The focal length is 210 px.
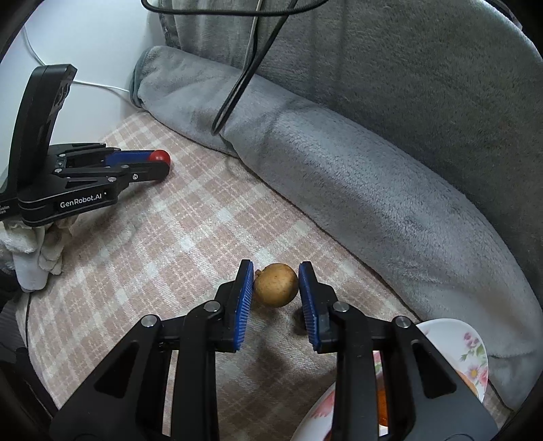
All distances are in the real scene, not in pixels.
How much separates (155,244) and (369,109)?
0.198 metres

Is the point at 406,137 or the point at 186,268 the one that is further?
the point at 186,268

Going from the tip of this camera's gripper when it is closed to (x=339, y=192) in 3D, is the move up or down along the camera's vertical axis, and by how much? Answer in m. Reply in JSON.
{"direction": "up", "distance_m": 0.051}

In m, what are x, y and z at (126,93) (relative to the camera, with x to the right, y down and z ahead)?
(-0.248, -0.204, 0.240)

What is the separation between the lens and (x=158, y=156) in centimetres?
17.9

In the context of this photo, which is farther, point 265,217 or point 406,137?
point 265,217

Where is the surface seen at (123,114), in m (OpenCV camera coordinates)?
(-0.263, -0.176, 0.263)

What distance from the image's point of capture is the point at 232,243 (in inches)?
6.27

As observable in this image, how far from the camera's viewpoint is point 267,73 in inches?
6.47

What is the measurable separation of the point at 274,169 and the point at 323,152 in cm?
4.7

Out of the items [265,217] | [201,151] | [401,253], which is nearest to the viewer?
[401,253]

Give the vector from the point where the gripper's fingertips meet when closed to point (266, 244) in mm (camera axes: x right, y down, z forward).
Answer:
(-6, -13, 30)

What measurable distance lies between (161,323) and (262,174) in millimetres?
139

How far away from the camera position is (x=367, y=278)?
14.7 centimetres

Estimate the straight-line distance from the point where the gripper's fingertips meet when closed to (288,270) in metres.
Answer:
0.010

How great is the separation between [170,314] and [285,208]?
127mm

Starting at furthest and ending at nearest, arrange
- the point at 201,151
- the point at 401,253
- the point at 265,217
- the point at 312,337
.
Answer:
the point at 201,151, the point at 265,217, the point at 401,253, the point at 312,337

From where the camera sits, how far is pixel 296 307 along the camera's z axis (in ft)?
0.447

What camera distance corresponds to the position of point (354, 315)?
0.240 feet

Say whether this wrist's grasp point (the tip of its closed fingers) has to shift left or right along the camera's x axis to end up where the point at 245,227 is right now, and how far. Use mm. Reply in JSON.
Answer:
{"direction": "left", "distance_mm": 24}

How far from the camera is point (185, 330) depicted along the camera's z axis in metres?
0.064

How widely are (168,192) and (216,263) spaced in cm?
8.7

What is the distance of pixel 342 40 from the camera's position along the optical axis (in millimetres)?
98

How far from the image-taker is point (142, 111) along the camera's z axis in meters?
0.261

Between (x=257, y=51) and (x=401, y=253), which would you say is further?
(x=257, y=51)

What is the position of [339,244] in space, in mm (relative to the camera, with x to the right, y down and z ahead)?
(53, 24, 160)

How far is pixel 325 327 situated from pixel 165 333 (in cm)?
6.5
